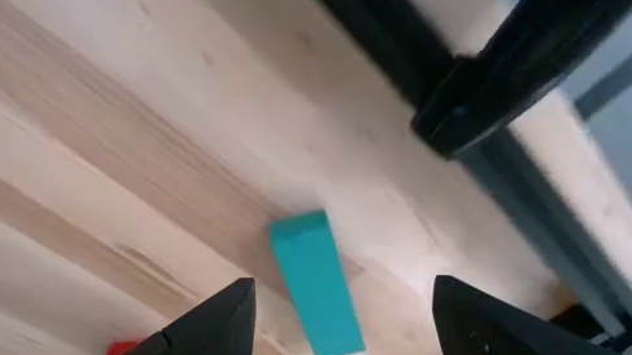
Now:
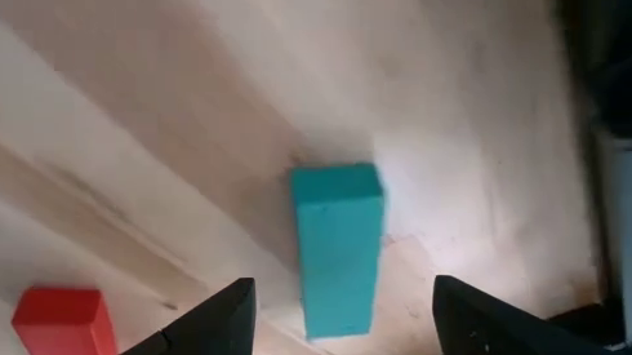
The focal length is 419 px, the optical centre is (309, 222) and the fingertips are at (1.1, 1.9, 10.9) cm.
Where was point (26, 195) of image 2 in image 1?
[108, 269]
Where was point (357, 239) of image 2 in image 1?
[322, 262]
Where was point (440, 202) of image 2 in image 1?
[385, 230]
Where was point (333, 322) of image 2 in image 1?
[331, 343]
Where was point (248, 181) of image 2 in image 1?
[243, 236]
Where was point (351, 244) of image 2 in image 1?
[319, 267]
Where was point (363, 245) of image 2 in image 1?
[330, 270]
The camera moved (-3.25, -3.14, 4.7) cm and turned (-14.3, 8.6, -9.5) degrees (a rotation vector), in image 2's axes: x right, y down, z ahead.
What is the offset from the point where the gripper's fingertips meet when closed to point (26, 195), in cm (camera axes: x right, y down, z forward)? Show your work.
In image 1: (108, 269)
Lens distortion: small
With the camera's turn undone = (108, 269) rotated by (14.3, -8.6, 9.5) degrees = (24, 120)
Disparity in y = 120 - 195 = -75 px
Pixels from centre = 120 - 222 = -102 px
Depth = (focal length * move down - pixels from centre * move ahead) / disparity = (419 * (-3.14) - (-102) * 4.7) / (-75) = (-1315.66 - (-479.4)) / (-75) = -836.26 / (-75) = 11.2 cm
Right of the camera = (x - centre x) * depth / focal length = (26 - 309) * 11.2 / 419 = -7.6 cm
Down from the camera = (y - centre y) * depth / focal length = (195 - 222) * 11.2 / 419 = -0.7 cm
Offset = (right, down, depth) - fingertips = (-7.6, -0.7, 11.2) - (1.1, 1.9, 10.9) = (-8.7, -2.6, 0.3) cm
Between the fingers? no
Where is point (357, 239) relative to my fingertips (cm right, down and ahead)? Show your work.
In image 1: (322, 262)
Lens distortion: small
With the camera's turn undone = (322, 262) rotated by (14.3, -8.6, 9.5) degrees = (261, 153)
Disparity in x = 261 - 357 = -96 px
Pixels from centre = 261 - 309 = -48 px
Depth = (focal length * move right - pixels from centre * move ahead) / disparity = (419 * (-3.25) - (-48) * 4.7) / (-96) = (-1361.75 - (-225.6)) / (-96) = -1136.15 / (-96) = 11.8 cm
Right of the camera = (x - centre x) * depth / focal length = (357 - 309) * 11.8 / 419 = 1.4 cm
Down from the camera = (y - centre y) * depth / focal length = (239 - 222) * 11.8 / 419 = 0.5 cm
Offset = (right, down, depth) - fingertips = (1.4, 0.5, 11.8) - (1.1, 1.9, 10.9) = (0.3, -1.4, 0.9) cm
Between the fingers? maybe
